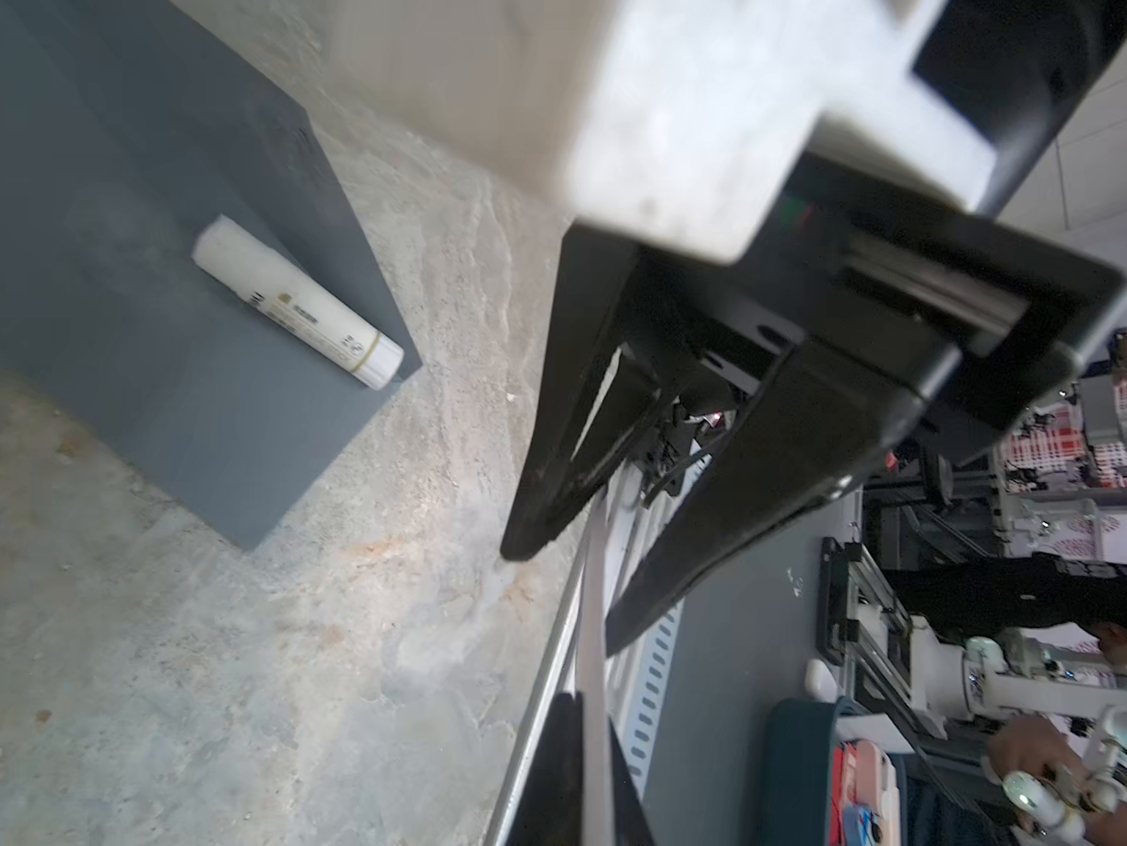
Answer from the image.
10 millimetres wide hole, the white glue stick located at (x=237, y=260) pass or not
No.
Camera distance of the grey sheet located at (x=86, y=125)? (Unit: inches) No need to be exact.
About 8 inches.
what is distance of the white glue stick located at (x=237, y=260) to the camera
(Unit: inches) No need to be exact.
About 9 inches.
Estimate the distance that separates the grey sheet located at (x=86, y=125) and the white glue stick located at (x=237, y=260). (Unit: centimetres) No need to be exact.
About 7 centimetres.
